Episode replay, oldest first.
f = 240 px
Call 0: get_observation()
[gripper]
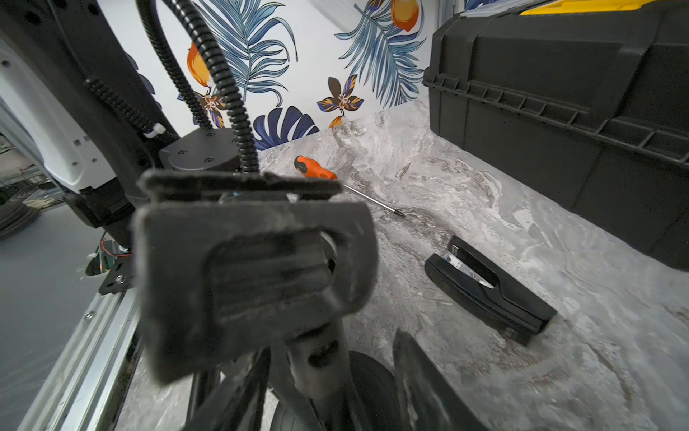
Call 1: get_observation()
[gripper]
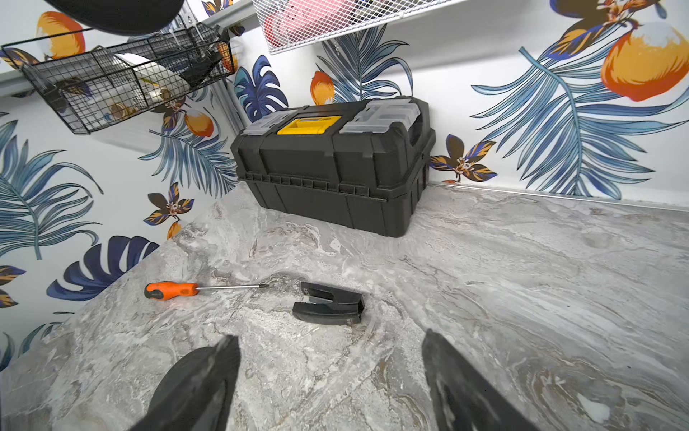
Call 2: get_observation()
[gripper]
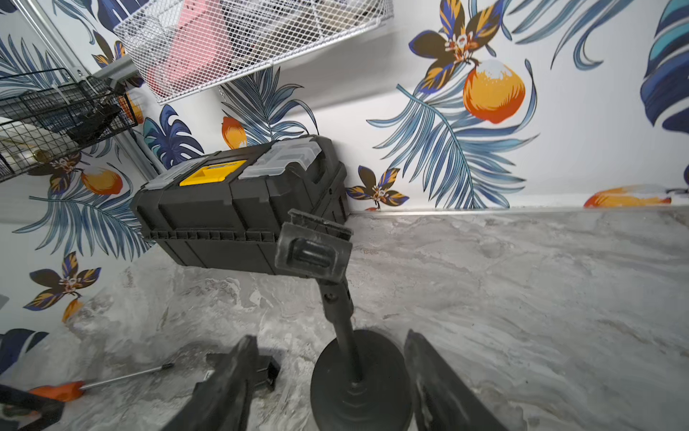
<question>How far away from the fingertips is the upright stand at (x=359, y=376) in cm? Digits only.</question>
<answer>21.1</answer>
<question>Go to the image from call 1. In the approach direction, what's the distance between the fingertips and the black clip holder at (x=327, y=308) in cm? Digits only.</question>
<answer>18.7</answer>
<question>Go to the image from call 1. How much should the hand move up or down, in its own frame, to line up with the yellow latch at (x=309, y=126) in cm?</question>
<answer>up: 1.5</answer>
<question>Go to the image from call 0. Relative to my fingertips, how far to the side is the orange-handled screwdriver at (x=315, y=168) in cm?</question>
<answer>left: 4.0</answer>
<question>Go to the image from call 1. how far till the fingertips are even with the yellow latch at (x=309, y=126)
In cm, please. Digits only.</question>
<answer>42.9</answer>
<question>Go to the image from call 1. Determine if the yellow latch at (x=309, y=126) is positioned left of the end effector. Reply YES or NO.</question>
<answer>YES</answer>
